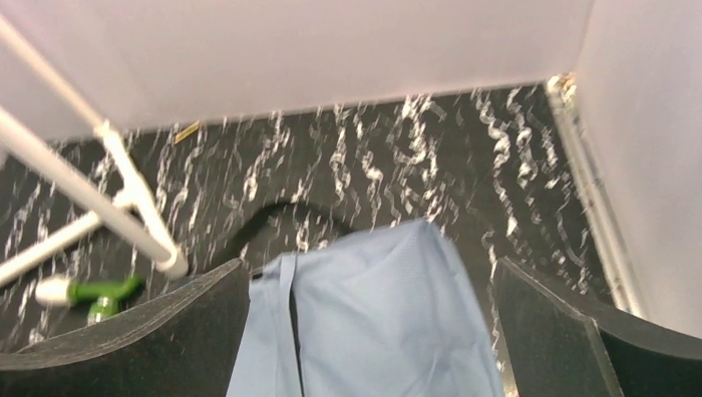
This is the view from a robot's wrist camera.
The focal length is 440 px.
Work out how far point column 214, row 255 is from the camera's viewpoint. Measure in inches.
roughly 27.8 inches

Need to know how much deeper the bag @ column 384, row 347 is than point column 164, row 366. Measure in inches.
roughly 12.8 inches

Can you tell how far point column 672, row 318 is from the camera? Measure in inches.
roughly 19.0 inches

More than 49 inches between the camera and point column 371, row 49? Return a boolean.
false

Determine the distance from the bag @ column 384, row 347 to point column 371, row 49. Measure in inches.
roughly 20.7 inches

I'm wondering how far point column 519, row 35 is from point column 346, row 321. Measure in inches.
roughly 22.6 inches

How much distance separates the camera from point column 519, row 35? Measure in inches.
roughly 28.5 inches

